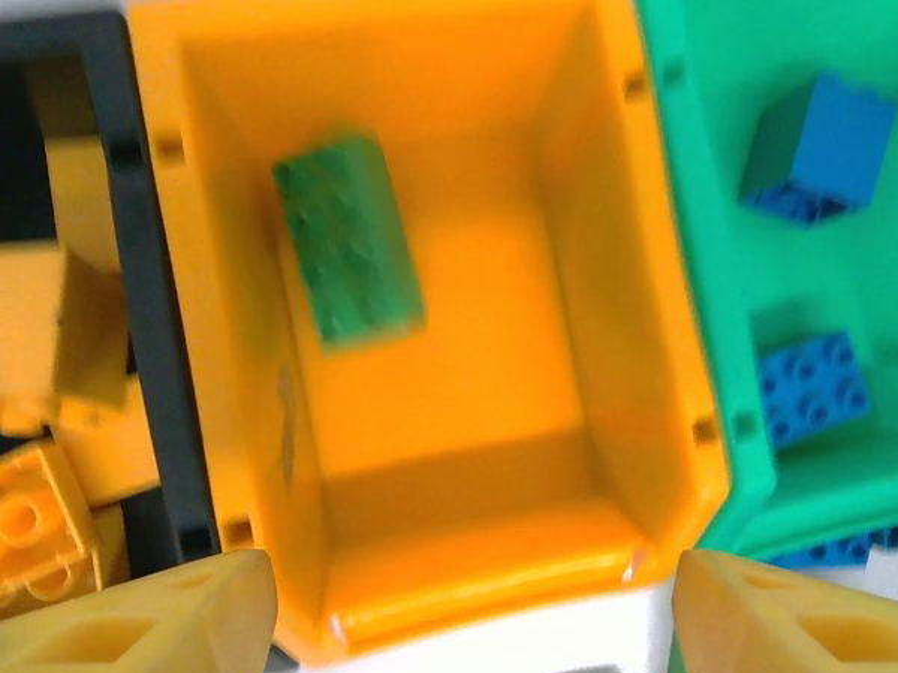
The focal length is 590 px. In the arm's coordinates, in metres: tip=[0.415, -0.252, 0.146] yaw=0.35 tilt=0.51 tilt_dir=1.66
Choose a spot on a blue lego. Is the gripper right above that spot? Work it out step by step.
Blue lego: pixel (819, 142)
Where the gripper would land: (424, 472)
Gap right in the picture ≈ 0.132 m
Gap up in the picture ≈ 0.113 m
Picture right, in the arm's axes = (cos(yaw), sin(yaw)) = (cos(0.35), sin(0.35)) = (0.939, 0.343)
Picture up, in the arm's axes = (-sin(yaw), cos(yaw)) = (-0.343, 0.939)
Move = gap right × picture right + gap up × picture up = 0.132 × (0.939, 0.343) + 0.113 × (-0.343, 0.939) = (0.085, 0.151) m
New position = tip + move = (0.415, -0.252) + (0.085, 0.151) = (0.500, -0.101) m
Length of the move = √(0.085² + 0.151²) = 0.173 m
Lined up (within 0.02 m)? 0.173 ≥ 0.02, so no
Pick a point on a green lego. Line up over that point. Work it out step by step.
Green lego: pixel (344, 220)
Where the gripper would land: (424, 472)
Gap right in the picture ≈ -0.026 m
Gap up in the picture ≈ 0.082 m
Picture right, in the arm's axes = (cos(yaw), sin(yaw)) = (cos(0.35), sin(0.35)) = (0.939, 0.343)
Picture up, in the arm's axes = (-sin(yaw), cos(yaw)) = (-0.343, 0.939)
Move = gap right × picture right + gap up × picture up = -0.026 × (0.939, 0.343) + 0.082 × (-0.343, 0.939) = (-0.053, 0.068) m
New position = tip + move = (0.415, -0.252) + (-0.053, 0.068) = (0.362, -0.184) m
Length of the move = √((-0.053)² + 0.068²) = 0.086 m
Lined up before the move (within 0.02 m)? 0.086 ≥ 0.02, so no
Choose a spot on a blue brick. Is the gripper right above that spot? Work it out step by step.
Blue brick: pixel (849, 552)
Where the gripper would land: (424, 472)
Gap right in the picture ≈ 0.152 m
Gap up in the picture ≈ -0.031 m
Picture right, in the arm's axes = (cos(yaw), sin(yaw)) = (cos(0.35), sin(0.35)) = (0.939, 0.343)
Picture up, in the arm's axes = (-sin(yaw), cos(yaw)) = (-0.343, 0.939)
Move = gap right × picture right + gap up × picture up = 0.152 × (0.939, 0.343) + (-0.031) × (-0.343, 0.939) = (0.153, 0.023) m
New position = tip + move = (0.415, -0.252) + (0.153, 0.023) = (0.568, -0.229) m
Length of the move = √(0.153² + 0.023²) = 0.155 m
Lined up (within 0.02 m)? 0.155 ≥ 0.02, so no
